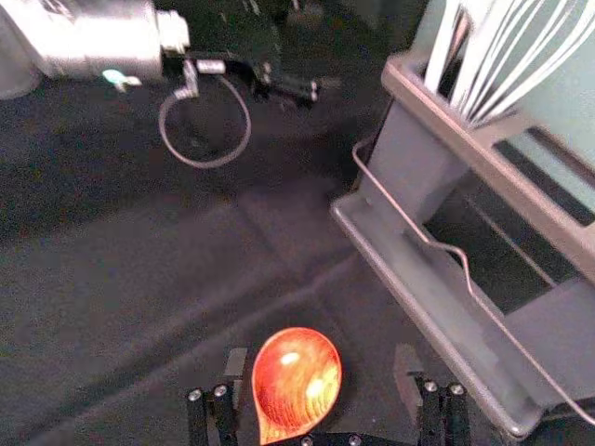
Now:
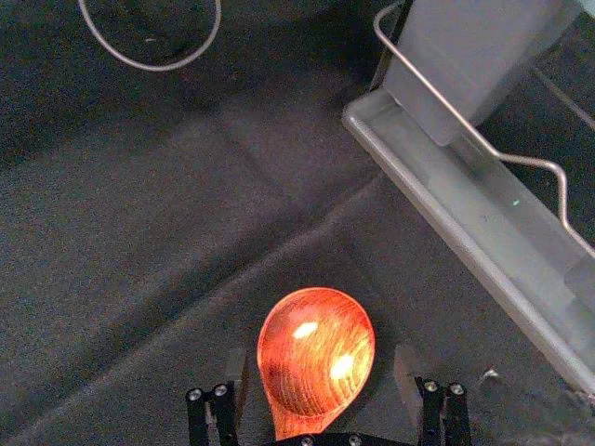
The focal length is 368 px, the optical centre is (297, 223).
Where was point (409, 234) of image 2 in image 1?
[374, 299]
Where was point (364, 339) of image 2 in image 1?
[334, 371]
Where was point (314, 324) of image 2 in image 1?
[297, 355]
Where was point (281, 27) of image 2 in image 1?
[290, 143]
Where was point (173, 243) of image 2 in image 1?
[195, 289]
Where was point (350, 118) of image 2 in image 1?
[336, 211]
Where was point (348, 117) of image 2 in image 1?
[334, 210]
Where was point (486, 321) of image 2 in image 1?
[431, 370]
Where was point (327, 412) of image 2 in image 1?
[301, 425]
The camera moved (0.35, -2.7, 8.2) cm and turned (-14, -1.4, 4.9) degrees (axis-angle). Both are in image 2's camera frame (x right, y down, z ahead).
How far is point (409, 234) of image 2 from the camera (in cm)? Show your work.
Same point in image 1: (374, 299)
Lens distortion: small
With the camera's turn undone = (374, 299) rotated by (14, 1.4, -4.9) degrees = (384, 201)
Disparity in y = 201 - 234 = -33 px
Pixels from centre = 201 - 223 = -22 px
Depth = (focal length × move down - pixels from centre × move ahead) / disparity = (368 × (-2.7) - (-22) × 8.2) / (-33) = (-993.6 - (-180.4)) / (-33) = -813.2 / (-33) = 24.6 cm
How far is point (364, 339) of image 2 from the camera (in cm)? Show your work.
Same point in image 1: (334, 371)
Lens distortion: small
With the camera's turn undone = (334, 371) rotated by (14, 1.4, -4.9) degrees = (349, 271)
Disparity in y = 271 - 339 = -68 px
Pixels from centre = 271 - 223 = 48 px
Depth = (focal length × move down - pixels from centre × move ahead) / disparity = (368 × (-2.7) - 48 × 8.2) / (-68) = (-993.6 - 393.6) / (-68) = -1387.2 / (-68) = 20.4 cm
